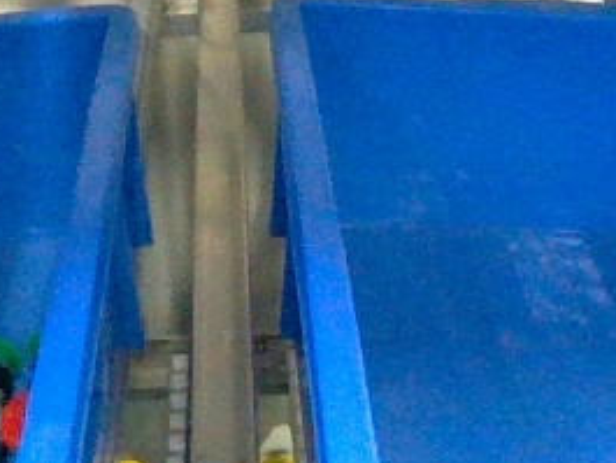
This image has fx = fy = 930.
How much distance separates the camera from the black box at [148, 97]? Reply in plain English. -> I'd need a view that shows the black box, and this one doesn't.
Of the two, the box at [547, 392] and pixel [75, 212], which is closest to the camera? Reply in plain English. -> The closer one is pixel [75, 212].
